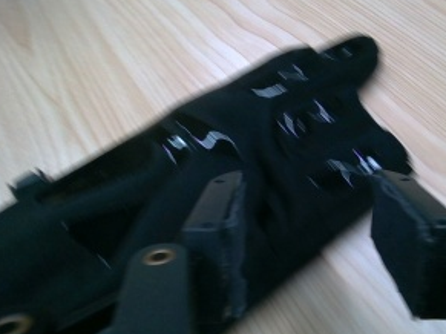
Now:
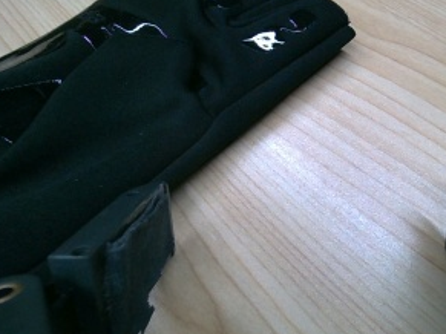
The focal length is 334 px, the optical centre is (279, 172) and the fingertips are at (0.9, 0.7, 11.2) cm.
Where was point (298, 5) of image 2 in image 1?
[363, 140]
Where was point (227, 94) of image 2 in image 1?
[291, 231]
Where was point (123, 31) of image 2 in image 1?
[203, 147]
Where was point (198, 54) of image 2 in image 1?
[268, 181]
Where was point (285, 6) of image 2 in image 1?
[351, 141]
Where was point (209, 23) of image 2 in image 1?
[279, 147]
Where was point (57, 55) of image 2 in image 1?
[145, 176]
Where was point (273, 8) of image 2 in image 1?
[340, 141]
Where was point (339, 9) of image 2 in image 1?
[401, 148]
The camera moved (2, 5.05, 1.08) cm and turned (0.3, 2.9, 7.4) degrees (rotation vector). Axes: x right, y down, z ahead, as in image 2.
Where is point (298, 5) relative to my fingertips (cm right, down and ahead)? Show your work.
In image 1: (363, 140)
Lens distortion: small
With the camera's turn undone = (363, 140) rotated by (-0.3, -2.9, -7.4) degrees = (341, 133)
Shift in y = 133 − 5 = 128 px
Pixels from centre = 133 − 172 = -39 px
Depth = (focal length × move down − pixels from centre × move ahead) / shift = (334 × 5.05 − (-39) × 1.08) / 128 = (1686.7 − (-42.12)) / 128 = 1728.82 / 128 = 13.5 cm
Right of the camera = (x − centre x) × depth / focal length = (298 − 279) × 13.5 / 334 = 0.8 cm
Down from the camera = (y − centre y) × depth / focal length = (5 − 172) × 13.5 / 334 = -6.8 cm
From the fingertips = (right, down, depth) − fingertips = (0.8, -6.8, 13.5) − (0.9, 0.7, 11.2) = (-0.1, -7.5, 2.3) cm
Between the fingers? no
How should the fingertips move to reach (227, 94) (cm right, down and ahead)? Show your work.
In image 1: (291, 231)
Lens distortion: small
With the camera's turn undone = (291, 231) rotated by (-0.3, -2.9, -7.4) degrees = (282, 232)
Shift in y = 232 − 94 = 138 px
Pixels from centre = 232 − 172 = 60 px
Depth = (focal length × move down − pixels from centre × move ahead) / shift = (334 × 5.05 − 60 × 1.08) / 138 = (1686.7 − 64.8) / 138 = 1621.9 / 138 = 11.8 cm
Right of the camera = (x − centre x) × depth / focal length = (227 − 279) × 11.8 / 334 = -1.8 cm
Down from the camera = (y − centre y) × depth / focal length = (94 − 172) × 11.8 / 334 = -2.8 cm
From the fingertips = (right, down, depth) − fingertips = (-1.8, -2.8, 11.8) − (0.9, 0.7, 11.2) = (-2.7, -3.5, 0.6) cm
Between the fingers? no
